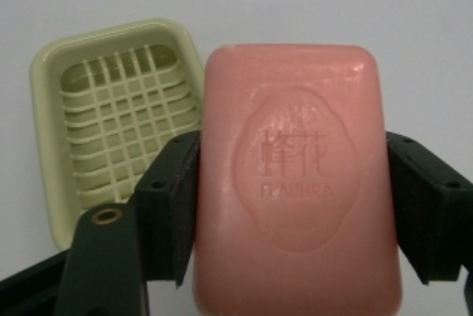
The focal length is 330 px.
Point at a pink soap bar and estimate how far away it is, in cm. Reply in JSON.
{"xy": [297, 244], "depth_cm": 7.7}
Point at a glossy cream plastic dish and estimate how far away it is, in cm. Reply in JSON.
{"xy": [116, 77], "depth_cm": 18.6}
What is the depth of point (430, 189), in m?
0.071
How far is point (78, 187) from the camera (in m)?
0.151
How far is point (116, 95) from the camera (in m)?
0.181
